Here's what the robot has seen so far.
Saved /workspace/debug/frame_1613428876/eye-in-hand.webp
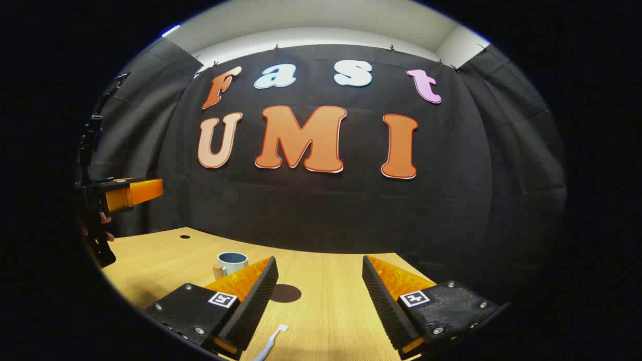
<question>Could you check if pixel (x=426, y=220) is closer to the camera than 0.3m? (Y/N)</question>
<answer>N</answer>
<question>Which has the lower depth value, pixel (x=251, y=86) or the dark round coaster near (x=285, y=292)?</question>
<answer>The dark round coaster near (x=285, y=292)</answer>
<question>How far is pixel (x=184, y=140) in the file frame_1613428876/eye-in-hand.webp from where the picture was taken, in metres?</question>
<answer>0.735m</answer>
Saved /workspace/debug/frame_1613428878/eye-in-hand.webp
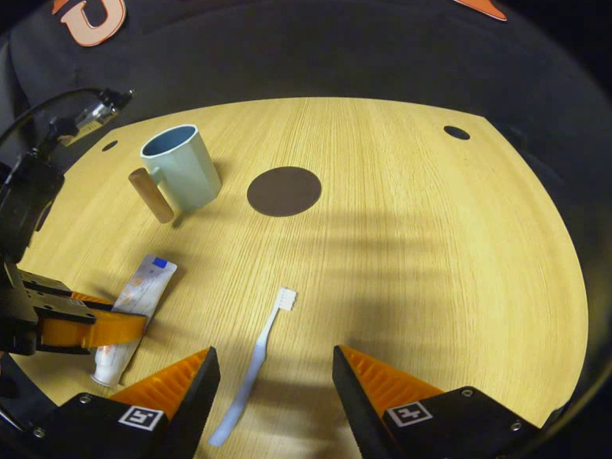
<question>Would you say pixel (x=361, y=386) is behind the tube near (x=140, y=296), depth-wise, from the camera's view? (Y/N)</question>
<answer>N</answer>
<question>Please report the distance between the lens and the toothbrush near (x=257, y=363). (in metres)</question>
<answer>0.178m</answer>
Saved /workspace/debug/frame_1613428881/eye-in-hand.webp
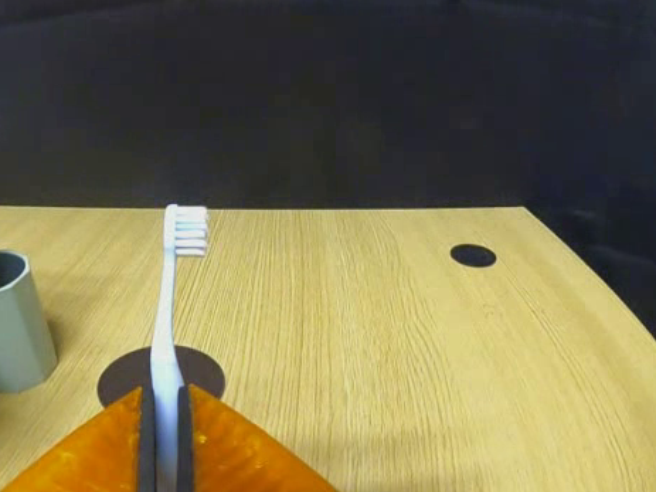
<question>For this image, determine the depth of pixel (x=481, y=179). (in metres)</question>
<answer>0.591m</answer>
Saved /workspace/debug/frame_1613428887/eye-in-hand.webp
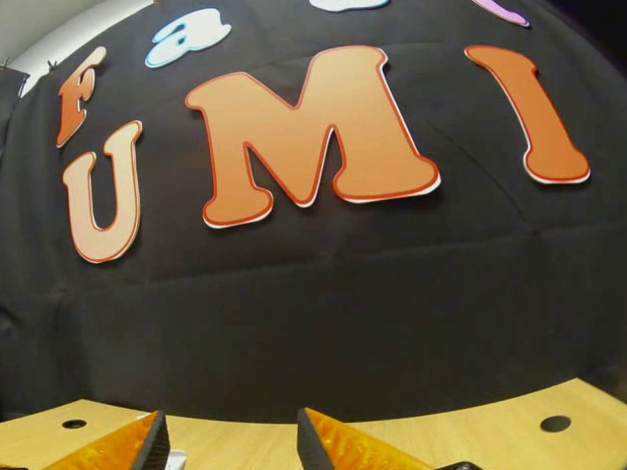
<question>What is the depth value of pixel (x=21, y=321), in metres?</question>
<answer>0.606m</answer>
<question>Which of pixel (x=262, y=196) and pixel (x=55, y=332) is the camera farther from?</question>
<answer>Pixel (x=55, y=332)</answer>
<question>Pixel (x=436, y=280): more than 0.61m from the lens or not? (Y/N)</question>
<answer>N</answer>
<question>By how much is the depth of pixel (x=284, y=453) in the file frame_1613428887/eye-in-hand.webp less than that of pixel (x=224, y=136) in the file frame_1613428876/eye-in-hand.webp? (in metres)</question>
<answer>0.339m</answer>
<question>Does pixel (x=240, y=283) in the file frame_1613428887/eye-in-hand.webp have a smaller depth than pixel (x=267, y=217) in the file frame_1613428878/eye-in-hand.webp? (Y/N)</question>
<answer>N</answer>
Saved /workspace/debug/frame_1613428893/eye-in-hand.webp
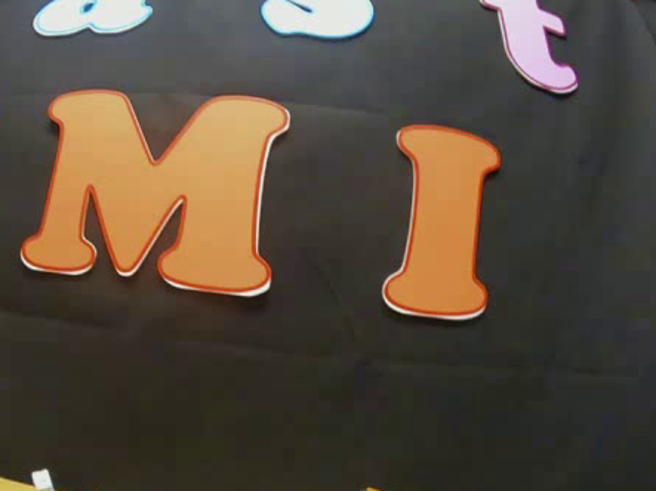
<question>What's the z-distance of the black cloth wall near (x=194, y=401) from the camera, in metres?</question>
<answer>0.601m</answer>
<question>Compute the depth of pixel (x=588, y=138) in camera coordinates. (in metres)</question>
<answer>0.711m</answer>
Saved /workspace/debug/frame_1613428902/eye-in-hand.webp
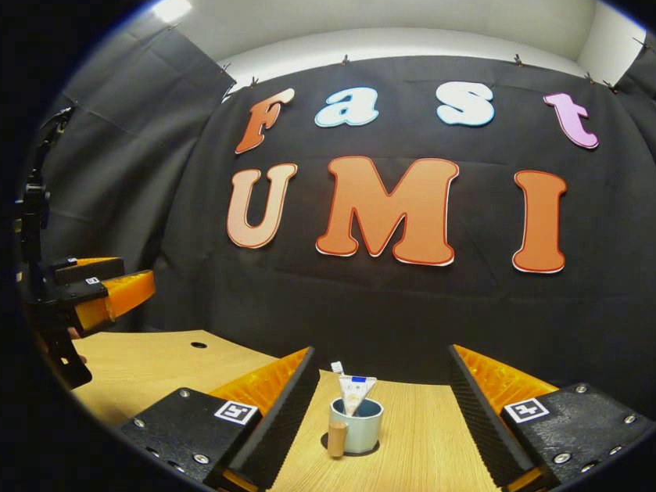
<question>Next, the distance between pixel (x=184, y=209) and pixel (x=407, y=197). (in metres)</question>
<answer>0.926m</answer>
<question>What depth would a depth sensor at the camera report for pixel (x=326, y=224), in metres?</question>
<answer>0.706m</answer>
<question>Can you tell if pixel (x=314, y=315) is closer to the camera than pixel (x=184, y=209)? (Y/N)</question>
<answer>Y</answer>
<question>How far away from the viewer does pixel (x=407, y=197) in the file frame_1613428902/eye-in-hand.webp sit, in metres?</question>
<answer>0.601m</answer>
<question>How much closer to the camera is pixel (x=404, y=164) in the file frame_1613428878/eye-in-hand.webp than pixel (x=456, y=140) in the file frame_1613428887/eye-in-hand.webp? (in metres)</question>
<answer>0.080m</answer>
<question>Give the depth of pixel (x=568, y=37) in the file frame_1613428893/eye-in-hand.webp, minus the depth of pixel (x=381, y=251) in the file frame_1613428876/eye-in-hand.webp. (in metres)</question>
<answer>0.124m</answer>
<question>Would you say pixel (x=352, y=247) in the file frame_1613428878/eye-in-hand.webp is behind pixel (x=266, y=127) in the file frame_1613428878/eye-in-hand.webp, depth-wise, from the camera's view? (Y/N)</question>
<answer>N</answer>
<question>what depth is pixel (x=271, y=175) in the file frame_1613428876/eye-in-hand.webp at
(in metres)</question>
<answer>0.678m</answer>
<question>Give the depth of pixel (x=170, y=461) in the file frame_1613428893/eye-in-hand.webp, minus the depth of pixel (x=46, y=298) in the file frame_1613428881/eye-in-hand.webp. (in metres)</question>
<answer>0.196m</answer>
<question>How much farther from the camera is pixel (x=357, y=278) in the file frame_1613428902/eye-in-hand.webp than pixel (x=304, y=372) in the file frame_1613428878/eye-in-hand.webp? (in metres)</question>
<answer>0.478m</answer>
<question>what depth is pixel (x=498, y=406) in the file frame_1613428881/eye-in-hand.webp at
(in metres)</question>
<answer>0.302m</answer>
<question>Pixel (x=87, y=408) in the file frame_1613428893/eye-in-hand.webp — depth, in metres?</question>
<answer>0.585m</answer>
